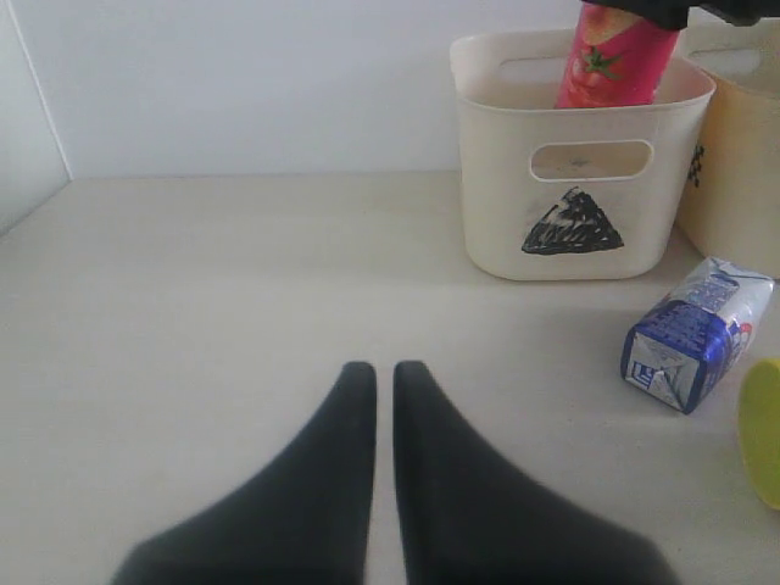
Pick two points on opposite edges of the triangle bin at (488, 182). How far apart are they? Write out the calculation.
Physical size ~ 16.3 cm
Edge pixels: (459, 157), (692, 152)
Size in the image = sqrt((692 - 459)**2 + (157 - 152)**2) = 233 px
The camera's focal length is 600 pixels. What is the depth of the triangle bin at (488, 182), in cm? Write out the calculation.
Distance from the camera = focal length * physical size / size in the image = 600 * 16.3 / 233 = 42.0 cm
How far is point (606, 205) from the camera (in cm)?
43.7
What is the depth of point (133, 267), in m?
0.54
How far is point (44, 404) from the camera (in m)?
0.40
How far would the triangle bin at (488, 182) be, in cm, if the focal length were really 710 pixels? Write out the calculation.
Distance from the camera = focal length * physical size / size in the image = 710 * 16.3 / 233 = 49.7 cm
